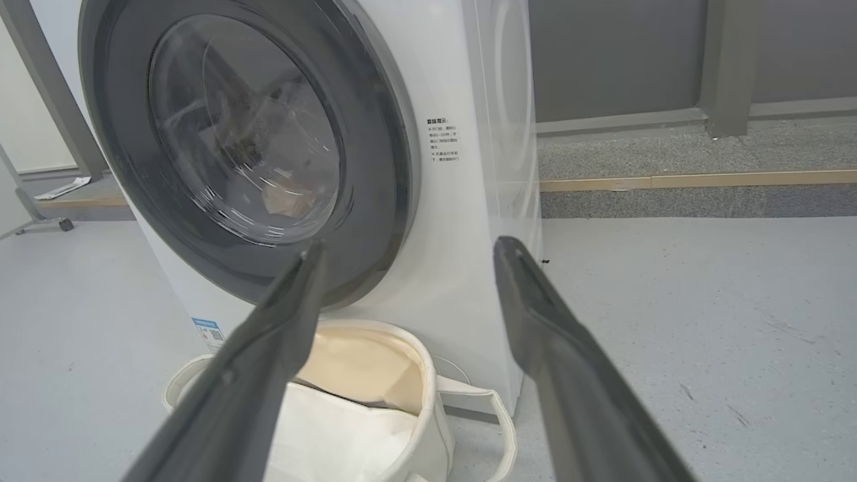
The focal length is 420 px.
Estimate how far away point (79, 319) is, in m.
1.18
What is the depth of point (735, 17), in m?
1.06
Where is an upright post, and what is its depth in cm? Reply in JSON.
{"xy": [733, 13], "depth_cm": 105.6}
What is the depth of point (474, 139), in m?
0.42
